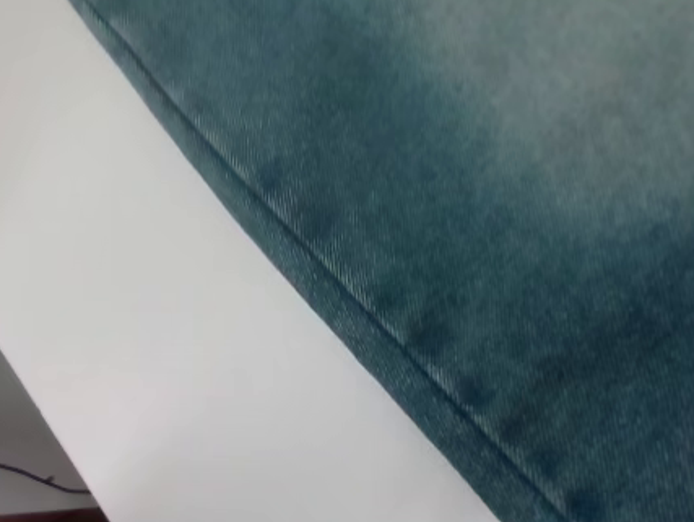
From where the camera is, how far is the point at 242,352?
286 mm

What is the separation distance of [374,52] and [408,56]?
12 mm

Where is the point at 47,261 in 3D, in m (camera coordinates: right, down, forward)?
(-0.101, 0.000, 0.339)

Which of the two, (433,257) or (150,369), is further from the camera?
(150,369)

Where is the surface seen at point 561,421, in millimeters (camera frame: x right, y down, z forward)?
(49, 37, 225)

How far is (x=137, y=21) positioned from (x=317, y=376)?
0.141m

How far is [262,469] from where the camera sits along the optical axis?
275 millimetres

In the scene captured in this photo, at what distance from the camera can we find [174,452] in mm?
293

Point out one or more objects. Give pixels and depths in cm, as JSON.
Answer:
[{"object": "shorts", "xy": [498, 195], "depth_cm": 24.5}]

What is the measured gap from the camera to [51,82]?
1.166 feet

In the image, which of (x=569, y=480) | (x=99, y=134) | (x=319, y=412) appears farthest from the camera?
(x=99, y=134)

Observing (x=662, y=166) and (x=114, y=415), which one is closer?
(x=662, y=166)

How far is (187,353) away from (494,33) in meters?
0.129

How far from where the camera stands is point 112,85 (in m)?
0.338

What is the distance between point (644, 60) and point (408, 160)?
0.213ft

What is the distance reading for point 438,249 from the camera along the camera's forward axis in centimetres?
25.1

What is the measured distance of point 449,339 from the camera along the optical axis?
244 mm

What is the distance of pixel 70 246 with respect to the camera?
13.17 inches
